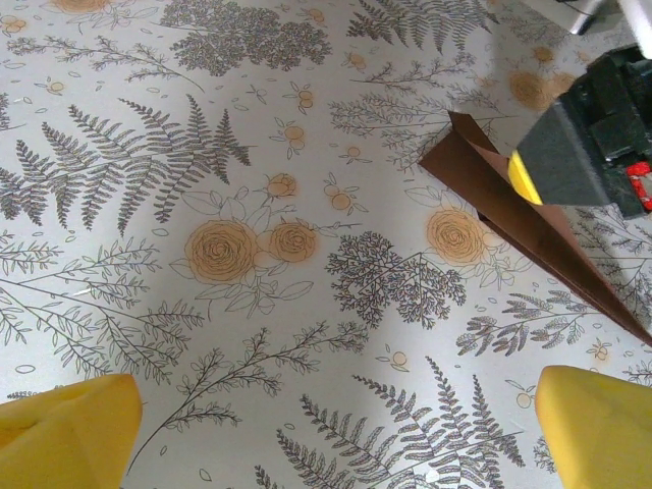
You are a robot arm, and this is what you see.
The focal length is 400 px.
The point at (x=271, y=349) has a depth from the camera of 21cm.
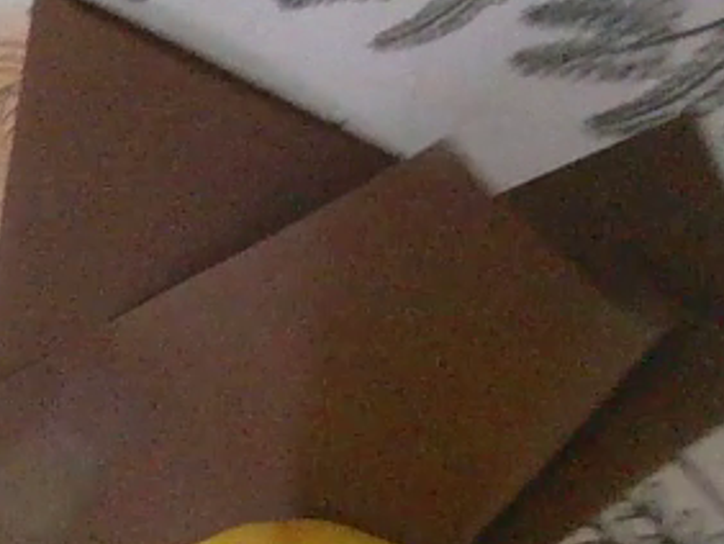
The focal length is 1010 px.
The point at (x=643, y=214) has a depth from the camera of 7cm.
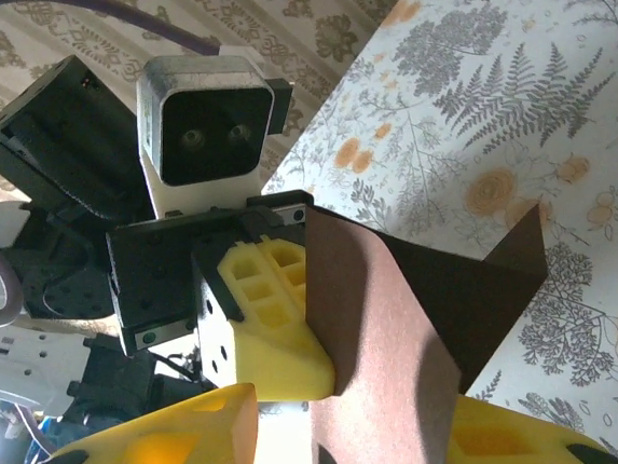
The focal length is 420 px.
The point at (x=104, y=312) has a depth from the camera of 27cm.
